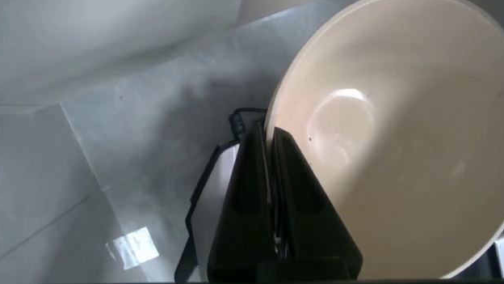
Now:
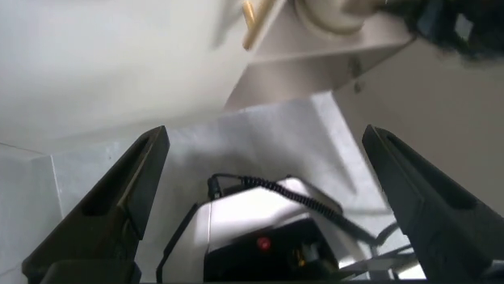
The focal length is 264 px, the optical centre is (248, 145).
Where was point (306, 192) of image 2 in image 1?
hidden
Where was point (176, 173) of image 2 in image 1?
[197, 106]
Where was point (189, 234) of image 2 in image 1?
[213, 181]
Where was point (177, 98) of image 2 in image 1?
[161, 14]
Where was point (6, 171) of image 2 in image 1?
[2, 132]
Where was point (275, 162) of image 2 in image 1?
hidden
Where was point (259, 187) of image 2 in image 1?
hidden
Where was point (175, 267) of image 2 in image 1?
[204, 216]
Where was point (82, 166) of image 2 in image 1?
[95, 109]
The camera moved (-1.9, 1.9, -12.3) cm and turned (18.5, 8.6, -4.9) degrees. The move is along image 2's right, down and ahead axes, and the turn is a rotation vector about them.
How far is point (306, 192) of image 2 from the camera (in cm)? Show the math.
Match in image 1: hidden, so can't triangulate
Estimated depth ~ 61.5 cm
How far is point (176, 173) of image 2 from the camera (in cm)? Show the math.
Match in image 1: (197, 106)
Lens distortion: small
Without the rotation = (197, 106) rotated by (-18.5, -8.6, 4.9) degrees = (154, 186)
Parallax in x = 154 - 176 = -22 px
Pixels from centre = 154 - 248 = -94 px
Depth = (focal length * move right - pixels from centre * move ahead) / parallax = (264 * (-1.9) - (-94) * (-12.3)) / (-22) = (-501.6 - 1156.2) / (-22) = -1657.8 / (-22) = 75.4 cm
